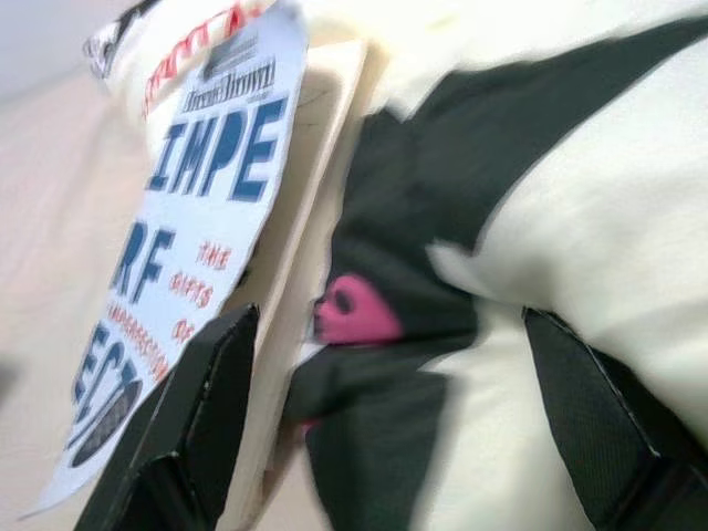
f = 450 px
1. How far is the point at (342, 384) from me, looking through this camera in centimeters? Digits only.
14
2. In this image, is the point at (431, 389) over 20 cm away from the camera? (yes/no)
no
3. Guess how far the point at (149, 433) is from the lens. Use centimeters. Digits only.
7
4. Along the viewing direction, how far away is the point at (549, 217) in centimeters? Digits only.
9
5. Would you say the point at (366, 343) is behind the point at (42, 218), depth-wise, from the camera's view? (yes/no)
no
